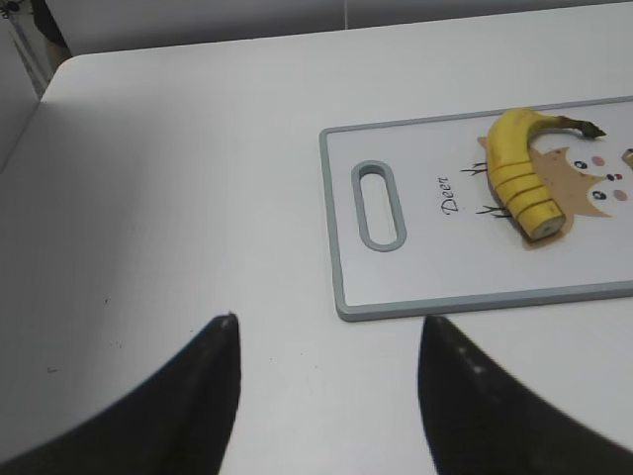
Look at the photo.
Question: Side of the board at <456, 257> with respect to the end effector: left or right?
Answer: Right, judging by the image.

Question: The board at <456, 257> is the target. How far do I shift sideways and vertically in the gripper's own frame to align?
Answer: It's 4.3 inches right and 3.8 inches down in the gripper's frame.

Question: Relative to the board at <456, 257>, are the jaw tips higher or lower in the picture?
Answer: In the picture, the jaw tips appear lower than the board at <456, 257>.

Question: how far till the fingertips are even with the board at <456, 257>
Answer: 10.5 inches in the pointing direction.

